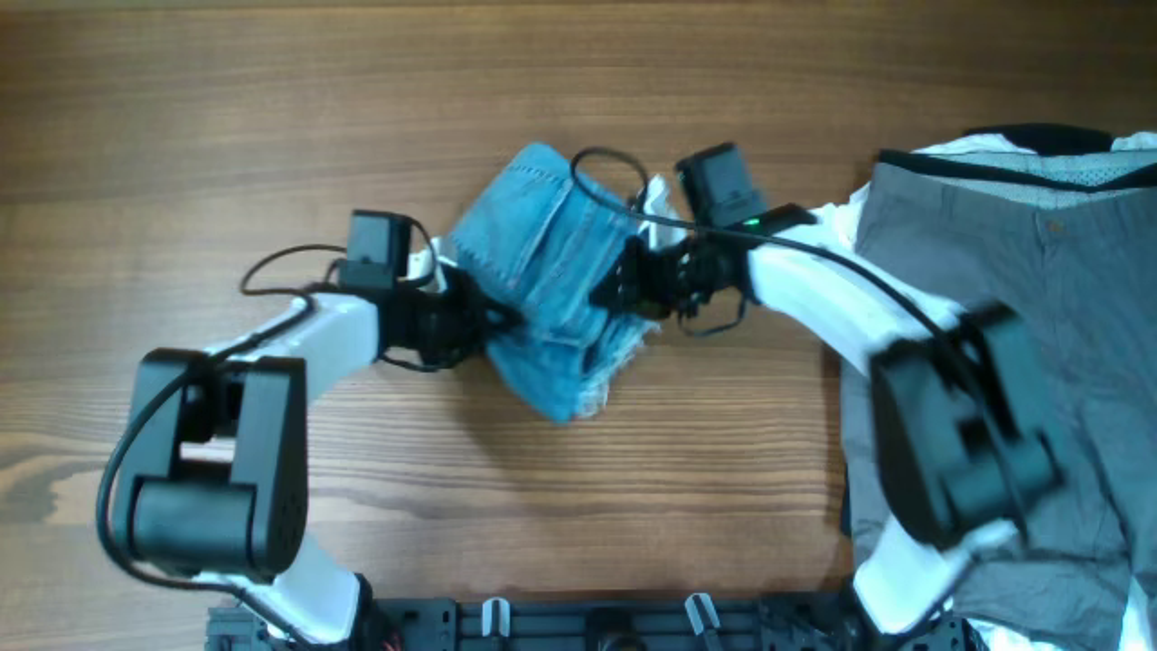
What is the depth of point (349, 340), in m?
0.64
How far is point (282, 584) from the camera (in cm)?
53.5
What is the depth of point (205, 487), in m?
0.47
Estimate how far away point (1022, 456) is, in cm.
47.9
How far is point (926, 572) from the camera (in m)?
0.56
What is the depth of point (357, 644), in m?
0.69
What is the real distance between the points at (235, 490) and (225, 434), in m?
0.06
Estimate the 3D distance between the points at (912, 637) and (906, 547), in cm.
15.7
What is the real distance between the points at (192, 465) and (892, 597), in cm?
50.9
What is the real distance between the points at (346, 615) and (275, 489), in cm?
24.9
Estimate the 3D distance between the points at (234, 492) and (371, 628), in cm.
28.6
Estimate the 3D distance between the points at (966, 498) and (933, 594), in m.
0.16
